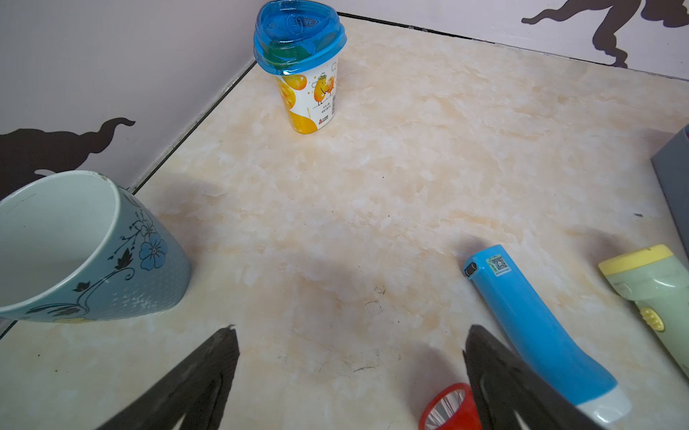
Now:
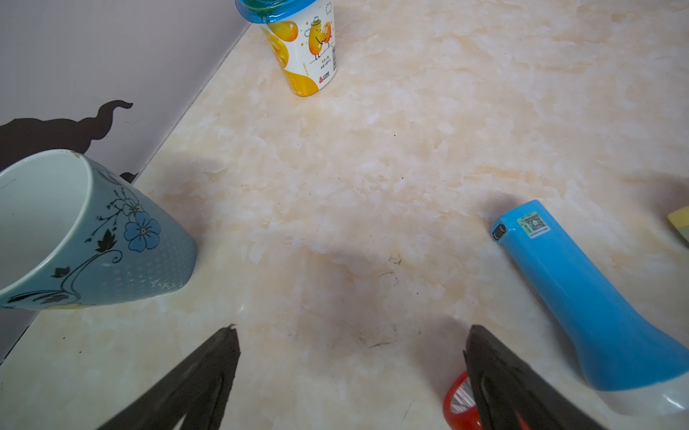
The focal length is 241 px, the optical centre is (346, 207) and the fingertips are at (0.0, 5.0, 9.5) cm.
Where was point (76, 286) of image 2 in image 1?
[90, 301]
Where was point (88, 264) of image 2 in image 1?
[105, 280]
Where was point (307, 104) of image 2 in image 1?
[306, 140]
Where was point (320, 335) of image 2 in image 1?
[308, 358]
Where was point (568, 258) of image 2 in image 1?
[523, 295]
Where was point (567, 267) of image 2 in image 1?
[523, 303]
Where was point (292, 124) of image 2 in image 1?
[291, 158]
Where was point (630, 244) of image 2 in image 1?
[571, 287]
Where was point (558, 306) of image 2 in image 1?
[516, 337]
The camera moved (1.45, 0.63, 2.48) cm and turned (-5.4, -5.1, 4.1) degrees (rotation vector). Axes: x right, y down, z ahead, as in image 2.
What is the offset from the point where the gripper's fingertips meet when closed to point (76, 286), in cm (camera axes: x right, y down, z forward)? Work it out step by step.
Same point in image 1: (90, 301)
Lens distortion: small
With the camera's turn undone = (90, 301) rotated by (5.4, 5.1, -4.1) degrees = (144, 284)
Disparity in x = 144 - 76 = 68 px
Pixels from centre = 144 - 346 = -202 px
Depth = (focal length * move right - pixels from centre * move ahead) / disparity = (241 * 1.45 - (-202) * 2.48) / 68 = (349.45 - (-500.96)) / 68 = 850.41 / 68 = 12.5 cm
Right of the camera: about -14.1 cm
Down from the camera: about 3.9 cm
From the fingertips = (right, down, depth) - fingertips = (-14.1, 3.9, 12.5) - (0.0, 5.0, 9.5) = (-14.1, -1.1, 3.0) cm
Between the fingers? no
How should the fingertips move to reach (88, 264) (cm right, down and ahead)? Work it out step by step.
Same point in image 1: (105, 280)
Lens distortion: small
With the camera's turn undone = (105, 280) rotated by (5.4, 5.1, -4.1) degrees = (154, 266)
Disparity in x = 154 - 88 = 66 px
Pixels from centre = 154 - 346 = -192 px
Depth = (focal length * move right - pixels from centre * move ahead) / disparity = (241 * 1.45 - (-192) * 2.48) / 66 = (349.45 - (-476.16)) / 66 = 825.61 / 66 = 12.5 cm
Right of the camera: about -13.5 cm
Down from the camera: about 2.8 cm
From the fingertips = (right, down, depth) - fingertips = (-13.5, 2.8, 12.5) - (0.0, 5.0, 9.5) = (-13.5, -2.2, 3.0) cm
Between the fingers? no
